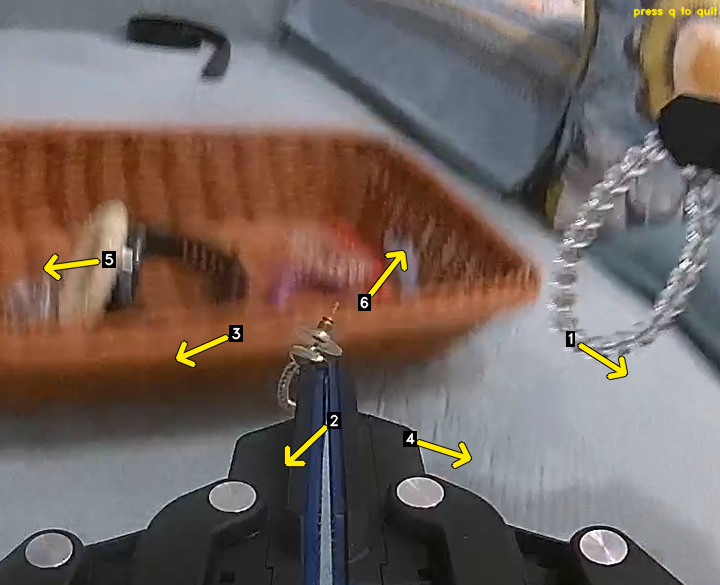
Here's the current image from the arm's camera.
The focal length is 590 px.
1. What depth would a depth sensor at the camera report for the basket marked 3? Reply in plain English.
Looks like 7.5 inches.
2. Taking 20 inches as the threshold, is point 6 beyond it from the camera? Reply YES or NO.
NO.
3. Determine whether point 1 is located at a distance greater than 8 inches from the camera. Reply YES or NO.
YES.
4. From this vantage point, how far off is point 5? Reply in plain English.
10.8 inches.
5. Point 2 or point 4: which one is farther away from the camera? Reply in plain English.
I think point 4.
